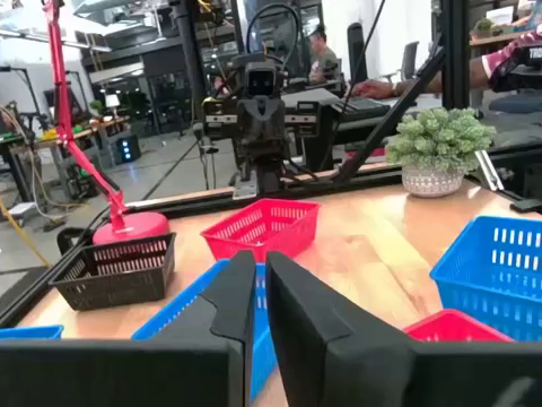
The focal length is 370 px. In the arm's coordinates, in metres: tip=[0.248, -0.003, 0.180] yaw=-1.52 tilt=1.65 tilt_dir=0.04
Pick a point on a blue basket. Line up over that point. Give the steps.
Blue basket: at (263, 352)
Where the gripper would land: below the image
Gap right in the image: about -0.007 m
Gap up in the image: about 0.164 m
Image right, in the arm's axes = (cos(yaw), sin(yaw)) = (cos(-1.52), sin(-1.52)) = (0.051, -0.999)
Image up, in the arm's axes = (-sin(yaw), cos(yaw)) = (0.999, 0.051)
Move = gap right * image right + gap up * image up = -0.007 * (0.051, -0.999) + 0.164 * (0.999, 0.051) = (0.163, 0.015) m
Target = tip + move = (0.248, -0.003) + (0.163, 0.015) = (0.411, 0.012) m
Length of the move = sqrt(0.163^2 + 0.015^2) = 0.164 m
Lined up before the move (within 0.02 m)? 0.164 >= 0.02, so no
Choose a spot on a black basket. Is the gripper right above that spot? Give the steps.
Black basket: at (115, 275)
Where the gripper would land: below the image
Gap right in the image: about -0.175 m
Gap up in the image: about 0.318 m
Image right, in the arm's axes = (cos(yaw), sin(yaw)) = (cos(-1.52), sin(-1.52)) = (0.051, -0.999)
Image up, in the arm's axes = (-sin(yaw), cos(yaw)) = (0.999, 0.051)
Move = gap right * image right + gap up * image up = -0.175 * (0.051, -0.999) + 0.318 * (0.999, 0.051) = (0.309, 0.191) m
Target = tip + move = (0.248, -0.003) + (0.309, 0.191) = (0.557, 0.188) m
Length of the move = sqrt(0.309^2 + 0.191^2) = 0.363 m
Lined up (within 0.02 m)? 0.363 >= 0.02, so no
